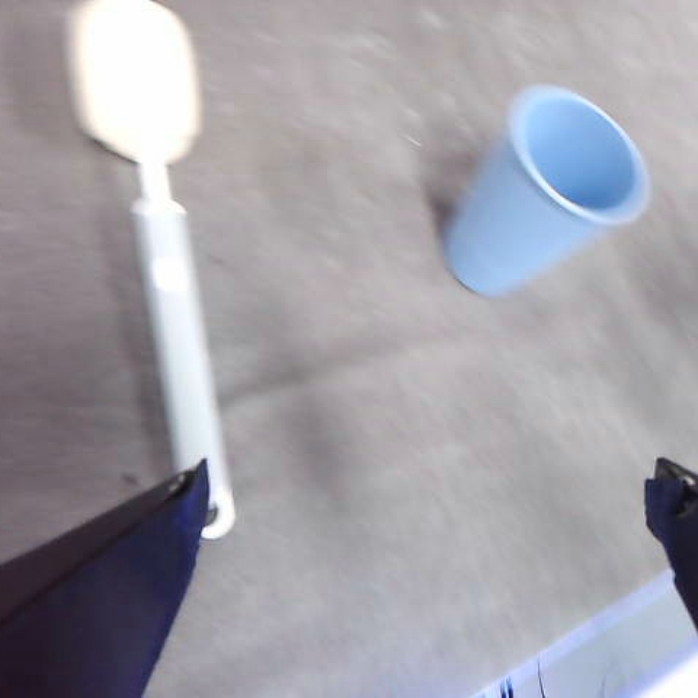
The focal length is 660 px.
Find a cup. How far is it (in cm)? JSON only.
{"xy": [537, 195], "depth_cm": 33.5}
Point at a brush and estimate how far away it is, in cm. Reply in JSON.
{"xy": [173, 333], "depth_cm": 30.7}
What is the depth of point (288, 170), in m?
0.398
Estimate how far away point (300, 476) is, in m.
0.320
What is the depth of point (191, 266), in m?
0.344
